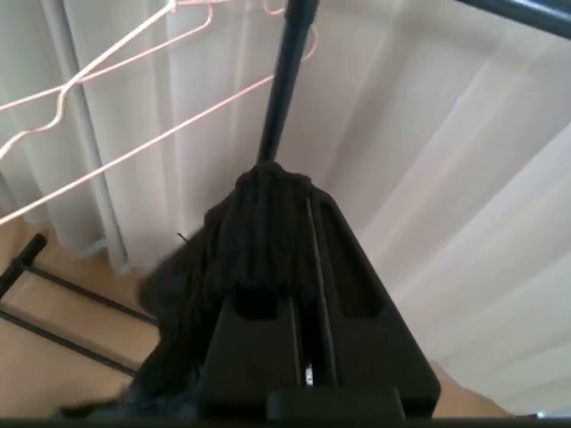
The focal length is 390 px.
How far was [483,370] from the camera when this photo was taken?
1186 millimetres

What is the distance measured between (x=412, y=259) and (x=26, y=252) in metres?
1.218

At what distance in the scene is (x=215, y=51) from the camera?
63.6 centimetres

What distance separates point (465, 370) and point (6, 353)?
55.29 inches

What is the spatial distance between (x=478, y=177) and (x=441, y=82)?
0.641 ft

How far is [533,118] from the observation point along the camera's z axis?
0.551 metres

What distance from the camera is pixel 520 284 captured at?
2.711 ft

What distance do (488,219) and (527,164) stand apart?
0.136 meters

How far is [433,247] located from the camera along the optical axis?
2.713ft

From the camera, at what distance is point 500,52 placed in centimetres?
49.6

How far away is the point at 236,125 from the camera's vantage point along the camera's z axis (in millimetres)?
786

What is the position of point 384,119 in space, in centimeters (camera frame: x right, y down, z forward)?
(16.1, -15.4, 63.9)

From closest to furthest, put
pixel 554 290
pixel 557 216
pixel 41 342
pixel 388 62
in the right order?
1. pixel 388 62
2. pixel 557 216
3. pixel 554 290
4. pixel 41 342

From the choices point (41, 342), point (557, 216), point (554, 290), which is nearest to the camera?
point (557, 216)

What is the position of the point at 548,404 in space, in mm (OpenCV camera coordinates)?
(787, 572, 1188)

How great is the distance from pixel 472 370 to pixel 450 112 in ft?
3.147

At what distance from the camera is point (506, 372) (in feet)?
3.751

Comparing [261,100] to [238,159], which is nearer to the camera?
[261,100]

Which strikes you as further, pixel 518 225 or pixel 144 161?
pixel 144 161

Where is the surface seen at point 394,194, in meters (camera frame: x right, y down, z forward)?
(0.200, -0.036, 0.726)

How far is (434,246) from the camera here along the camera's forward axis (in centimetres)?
82.3

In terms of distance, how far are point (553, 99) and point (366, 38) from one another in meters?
0.257
